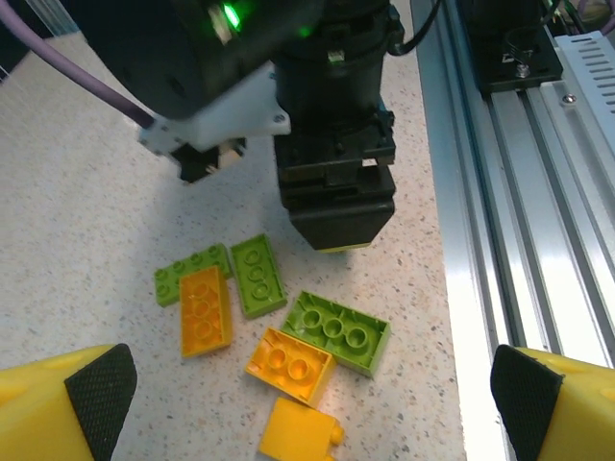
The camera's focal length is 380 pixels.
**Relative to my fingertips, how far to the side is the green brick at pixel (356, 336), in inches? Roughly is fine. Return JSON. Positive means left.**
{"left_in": -1}

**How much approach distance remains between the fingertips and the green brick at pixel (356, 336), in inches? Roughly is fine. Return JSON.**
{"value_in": 4}

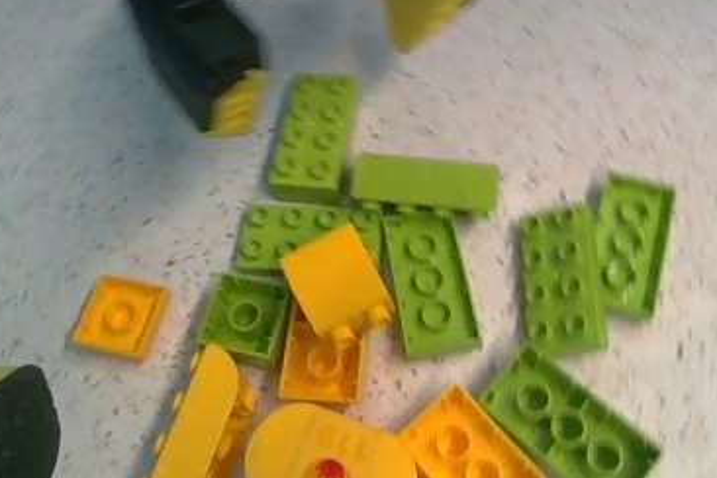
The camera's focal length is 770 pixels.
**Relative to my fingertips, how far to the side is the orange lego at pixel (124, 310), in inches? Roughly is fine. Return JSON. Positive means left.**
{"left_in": 5}

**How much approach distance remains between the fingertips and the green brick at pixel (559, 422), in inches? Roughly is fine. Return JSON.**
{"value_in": 6}

